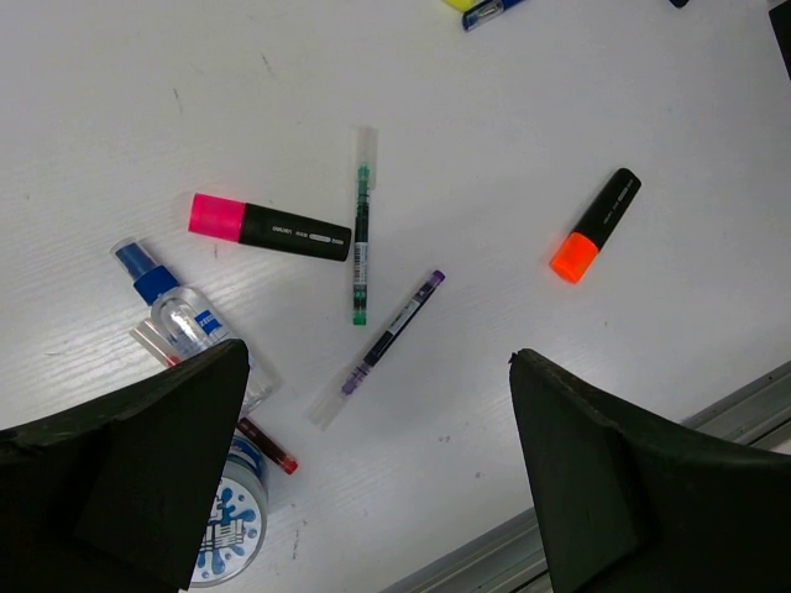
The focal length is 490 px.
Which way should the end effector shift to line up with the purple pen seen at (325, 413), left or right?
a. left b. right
a

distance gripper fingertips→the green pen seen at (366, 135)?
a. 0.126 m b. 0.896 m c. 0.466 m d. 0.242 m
d

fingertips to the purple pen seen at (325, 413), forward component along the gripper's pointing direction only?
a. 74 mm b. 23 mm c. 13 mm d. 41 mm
a

